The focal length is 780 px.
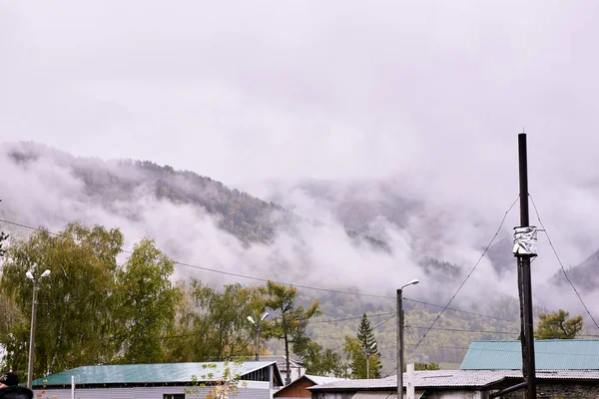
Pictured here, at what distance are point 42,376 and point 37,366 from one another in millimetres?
1168

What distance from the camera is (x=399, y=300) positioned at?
3428cm

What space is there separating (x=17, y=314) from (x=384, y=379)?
27624 mm

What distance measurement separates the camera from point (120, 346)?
68812 mm

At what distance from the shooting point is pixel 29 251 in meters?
59.2

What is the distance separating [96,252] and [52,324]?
8864mm

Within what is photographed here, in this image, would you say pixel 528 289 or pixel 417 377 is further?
pixel 417 377

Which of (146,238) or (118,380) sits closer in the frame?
(118,380)

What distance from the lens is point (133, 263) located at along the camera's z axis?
7062 cm

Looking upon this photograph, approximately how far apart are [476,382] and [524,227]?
21956 millimetres

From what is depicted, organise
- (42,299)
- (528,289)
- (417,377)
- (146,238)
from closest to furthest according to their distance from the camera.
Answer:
(528,289) → (417,377) → (42,299) → (146,238)

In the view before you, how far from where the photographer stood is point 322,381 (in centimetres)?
7444

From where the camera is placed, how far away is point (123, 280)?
229 feet

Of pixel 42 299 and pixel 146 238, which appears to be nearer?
pixel 42 299

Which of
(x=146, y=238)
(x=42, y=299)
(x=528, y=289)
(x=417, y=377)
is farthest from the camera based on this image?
(x=146, y=238)

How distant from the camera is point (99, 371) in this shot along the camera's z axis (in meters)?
54.4

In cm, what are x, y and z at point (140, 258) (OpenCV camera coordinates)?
(-1453, 542, 7112)

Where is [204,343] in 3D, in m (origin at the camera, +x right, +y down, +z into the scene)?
(-9.67, 14.63, 79.06)

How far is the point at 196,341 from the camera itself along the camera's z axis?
7881cm

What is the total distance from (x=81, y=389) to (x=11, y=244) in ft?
45.7

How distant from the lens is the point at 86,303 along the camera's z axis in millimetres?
61062

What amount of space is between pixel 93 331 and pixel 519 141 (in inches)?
1860

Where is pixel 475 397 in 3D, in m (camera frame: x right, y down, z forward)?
(9.13, 10.27, 40.41)
